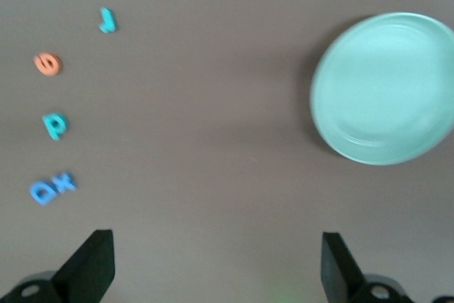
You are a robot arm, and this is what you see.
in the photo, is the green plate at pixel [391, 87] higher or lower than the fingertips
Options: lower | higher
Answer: higher
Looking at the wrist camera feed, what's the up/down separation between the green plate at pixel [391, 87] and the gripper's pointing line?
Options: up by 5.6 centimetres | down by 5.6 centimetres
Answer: up by 5.6 centimetres
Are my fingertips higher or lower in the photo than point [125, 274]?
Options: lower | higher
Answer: higher
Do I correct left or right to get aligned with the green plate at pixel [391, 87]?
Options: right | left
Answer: right
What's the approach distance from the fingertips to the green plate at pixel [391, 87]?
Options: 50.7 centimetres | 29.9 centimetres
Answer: 29.9 centimetres
